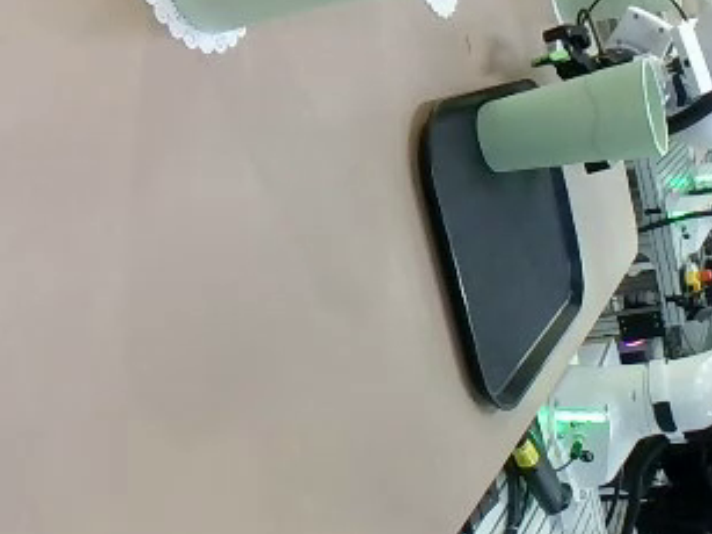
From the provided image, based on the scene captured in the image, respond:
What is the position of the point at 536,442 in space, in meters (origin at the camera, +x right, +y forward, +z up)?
(0.231, 1.059, -0.228)

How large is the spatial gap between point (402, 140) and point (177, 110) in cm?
23.9

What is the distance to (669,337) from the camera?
9.481ft

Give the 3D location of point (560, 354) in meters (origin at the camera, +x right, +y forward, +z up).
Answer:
(0.212, 0.858, -0.091)

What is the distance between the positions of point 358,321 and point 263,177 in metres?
0.118

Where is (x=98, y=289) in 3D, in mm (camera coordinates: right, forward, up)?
(-112, 353, -9)

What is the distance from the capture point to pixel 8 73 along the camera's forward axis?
321 millimetres

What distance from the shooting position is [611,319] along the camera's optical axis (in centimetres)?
285.9

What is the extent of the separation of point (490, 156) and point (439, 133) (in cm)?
9.6

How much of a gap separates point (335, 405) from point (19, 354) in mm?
223

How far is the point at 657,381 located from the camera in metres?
1.154

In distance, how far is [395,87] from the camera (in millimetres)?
617

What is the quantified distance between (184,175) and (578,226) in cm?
67.6

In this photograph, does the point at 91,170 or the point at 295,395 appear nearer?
the point at 91,170

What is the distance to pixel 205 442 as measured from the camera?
395 mm

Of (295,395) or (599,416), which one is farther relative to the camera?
(599,416)

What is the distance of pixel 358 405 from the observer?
1.697 ft

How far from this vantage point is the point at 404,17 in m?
0.645

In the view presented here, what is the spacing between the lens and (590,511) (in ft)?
4.429

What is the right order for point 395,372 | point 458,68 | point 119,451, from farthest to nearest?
point 458,68 → point 395,372 → point 119,451

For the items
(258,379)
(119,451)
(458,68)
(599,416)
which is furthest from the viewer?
(599,416)

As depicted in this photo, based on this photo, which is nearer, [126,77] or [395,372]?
[126,77]

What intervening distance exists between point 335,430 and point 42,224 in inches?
8.98
